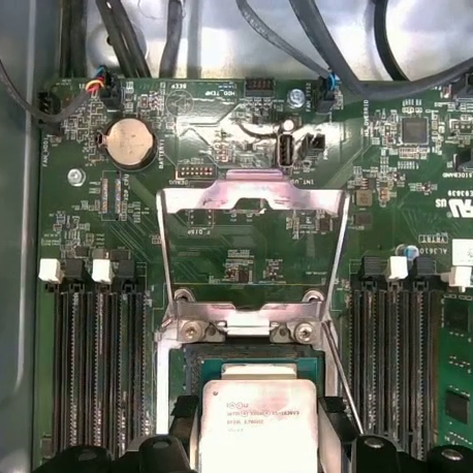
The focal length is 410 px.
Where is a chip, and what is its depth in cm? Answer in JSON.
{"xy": [413, 126], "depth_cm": 17.6}
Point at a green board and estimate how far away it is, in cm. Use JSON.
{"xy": [395, 154], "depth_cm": 17.7}
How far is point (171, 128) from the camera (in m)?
0.18
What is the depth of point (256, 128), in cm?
17.7
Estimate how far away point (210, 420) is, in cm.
15.0
